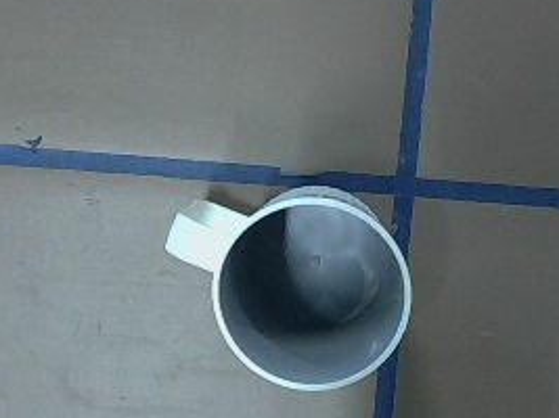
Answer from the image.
How far away from the viewer does the spot at (377, 302) sit? Measure in mm. A rough figure will do. Reply in plain English. -> As far as I can tell, the spot at (377, 302) is 486 millimetres from the camera.
Report the depth value at the spot at (59, 293). Measure in mm. A rough figure will do. Reply in plain English. -> The spot at (59, 293) has a depth from the camera of 506 millimetres.
Can you measure the spot at (432, 151) to the spot at (191, 109)? Measure in mm. A rough figure will do. Reply in plain English. -> As the crow flies, the spot at (432, 151) to the spot at (191, 109) is 123 millimetres.
how far away is the spot at (432, 151) from the camera in this shot
Measure in mm. A rough figure will do. Reply in plain English. -> The spot at (432, 151) lies at roughly 489 millimetres from the camera.
